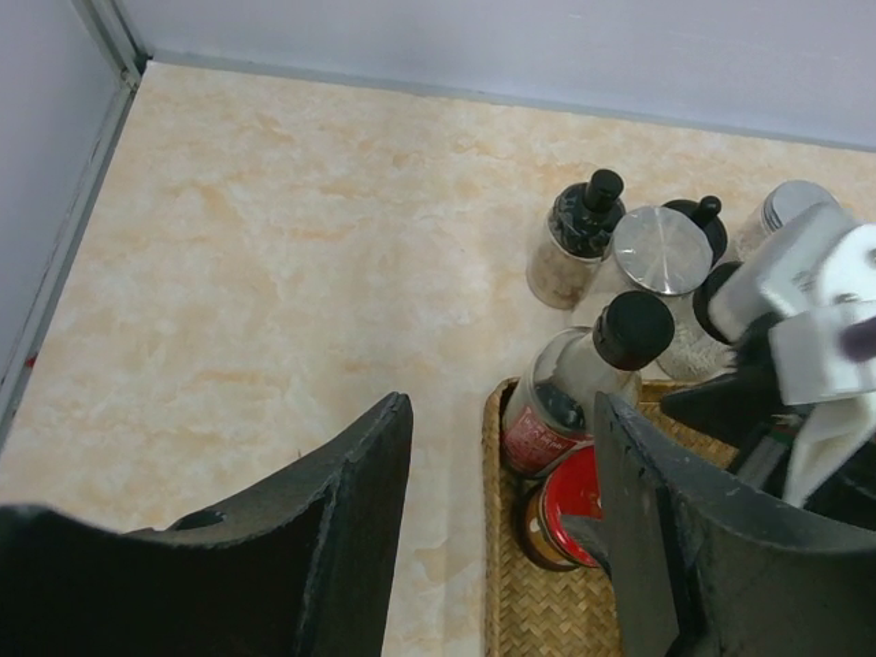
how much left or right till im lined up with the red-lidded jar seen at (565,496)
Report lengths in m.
Right: 0.037 metres
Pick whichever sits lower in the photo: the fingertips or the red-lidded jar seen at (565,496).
The red-lidded jar seen at (565,496)
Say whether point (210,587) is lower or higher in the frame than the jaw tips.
Lower
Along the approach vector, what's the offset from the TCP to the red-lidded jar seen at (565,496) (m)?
About 0.063 metres
